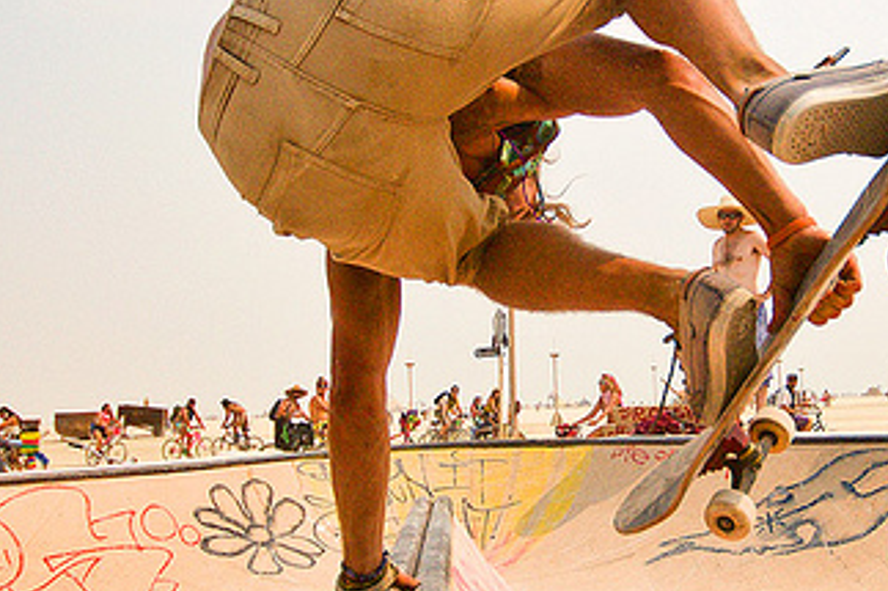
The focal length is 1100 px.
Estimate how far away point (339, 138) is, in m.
1.22
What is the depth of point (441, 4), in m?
1.16
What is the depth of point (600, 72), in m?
1.49
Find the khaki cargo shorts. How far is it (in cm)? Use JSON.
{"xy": [397, 59], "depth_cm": 117.6}
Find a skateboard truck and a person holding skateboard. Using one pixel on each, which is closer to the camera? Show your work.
Skateboard truck: at (746, 471), depth ~ 166.4 cm
Person holding skateboard: at (479, 64), depth ~ 120.7 cm
Comparison: 120.7 < 166.4
Closer: person holding skateboard
